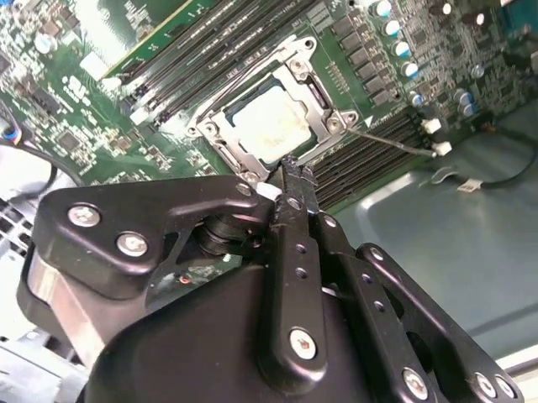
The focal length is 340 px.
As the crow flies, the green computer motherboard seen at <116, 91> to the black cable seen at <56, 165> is 0.071 metres.
